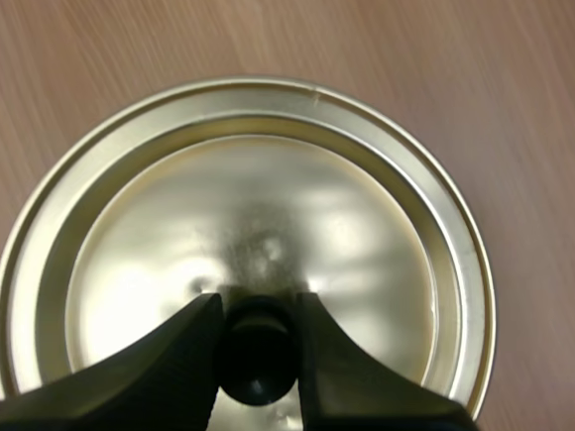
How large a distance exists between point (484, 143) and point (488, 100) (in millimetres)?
30

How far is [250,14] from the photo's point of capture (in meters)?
0.25

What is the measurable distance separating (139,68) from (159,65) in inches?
0.49

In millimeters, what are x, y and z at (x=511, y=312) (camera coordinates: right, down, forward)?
(144, 62, 242)

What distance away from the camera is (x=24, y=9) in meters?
0.24

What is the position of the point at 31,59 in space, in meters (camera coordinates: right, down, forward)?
(-0.159, -0.097, 0.241)

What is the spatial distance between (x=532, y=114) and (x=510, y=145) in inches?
1.09

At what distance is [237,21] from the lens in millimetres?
248

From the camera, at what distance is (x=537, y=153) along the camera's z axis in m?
0.25

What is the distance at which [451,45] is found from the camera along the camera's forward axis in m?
0.25

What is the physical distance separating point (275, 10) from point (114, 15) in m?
0.10

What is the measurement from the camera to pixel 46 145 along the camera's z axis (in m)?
0.24

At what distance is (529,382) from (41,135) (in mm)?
342

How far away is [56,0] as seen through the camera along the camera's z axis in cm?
24.4

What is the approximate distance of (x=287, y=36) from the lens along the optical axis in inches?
9.79

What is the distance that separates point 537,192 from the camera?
248mm

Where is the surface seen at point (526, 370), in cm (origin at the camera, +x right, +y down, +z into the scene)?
(15.3, 9.9, 23.9)

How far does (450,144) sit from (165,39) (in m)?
0.20
